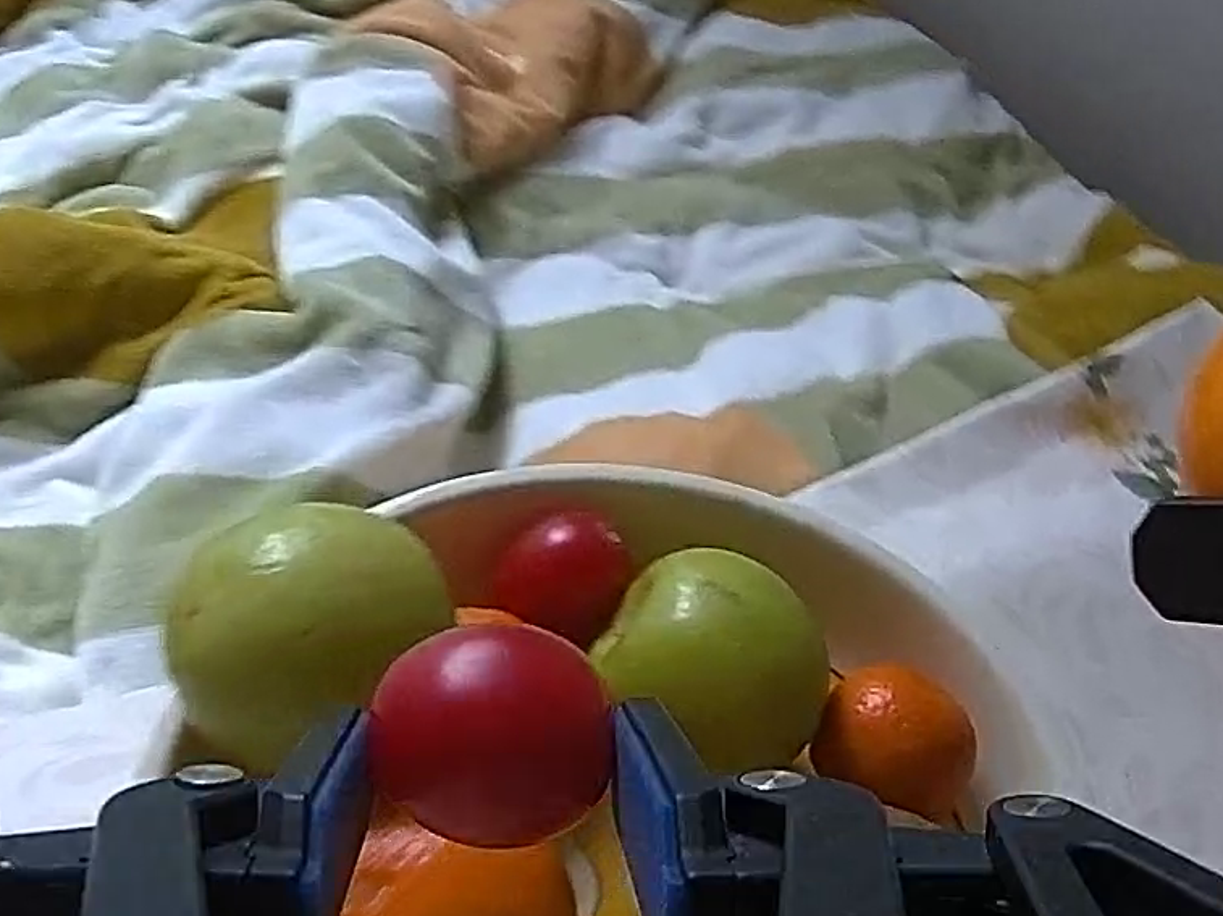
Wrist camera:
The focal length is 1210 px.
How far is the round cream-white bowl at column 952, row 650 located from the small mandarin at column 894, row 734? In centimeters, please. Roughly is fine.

3 cm

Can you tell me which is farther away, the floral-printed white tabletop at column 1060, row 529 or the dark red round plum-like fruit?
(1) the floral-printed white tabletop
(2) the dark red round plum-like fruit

1

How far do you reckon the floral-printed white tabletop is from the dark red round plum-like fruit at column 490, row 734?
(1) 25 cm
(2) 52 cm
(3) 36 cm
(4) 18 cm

1

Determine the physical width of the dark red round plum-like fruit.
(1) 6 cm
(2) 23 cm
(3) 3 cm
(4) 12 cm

3

